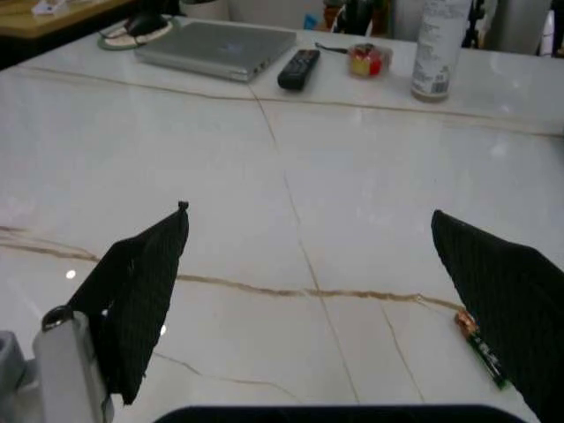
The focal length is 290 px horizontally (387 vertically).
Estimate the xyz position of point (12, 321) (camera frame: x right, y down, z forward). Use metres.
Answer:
(-0.229, 0.070, 0.238)

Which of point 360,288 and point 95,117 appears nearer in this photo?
point 360,288

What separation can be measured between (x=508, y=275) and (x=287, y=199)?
235mm

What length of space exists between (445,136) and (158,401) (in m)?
0.37

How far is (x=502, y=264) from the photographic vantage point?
0.08 meters

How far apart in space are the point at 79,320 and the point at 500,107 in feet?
1.60

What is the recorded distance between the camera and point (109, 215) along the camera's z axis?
313mm

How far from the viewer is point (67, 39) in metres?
1.13

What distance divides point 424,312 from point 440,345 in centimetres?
2.2

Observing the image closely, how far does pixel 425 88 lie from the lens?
40.0 cm

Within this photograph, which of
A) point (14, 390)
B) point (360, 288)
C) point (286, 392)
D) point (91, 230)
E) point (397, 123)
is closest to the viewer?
point (14, 390)

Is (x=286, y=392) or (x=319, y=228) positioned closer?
(x=286, y=392)

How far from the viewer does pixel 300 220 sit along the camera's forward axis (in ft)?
0.94

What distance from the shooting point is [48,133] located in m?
0.45

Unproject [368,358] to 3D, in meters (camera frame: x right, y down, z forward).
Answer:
(0.060, 0.076, 0.198)

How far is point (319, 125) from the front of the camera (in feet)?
1.29

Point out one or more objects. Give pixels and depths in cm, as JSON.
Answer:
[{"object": "black remote", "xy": [298, 69], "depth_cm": 46.5}, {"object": "small red roll", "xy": [366, 60], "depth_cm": 46.6}]

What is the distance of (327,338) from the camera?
209 mm
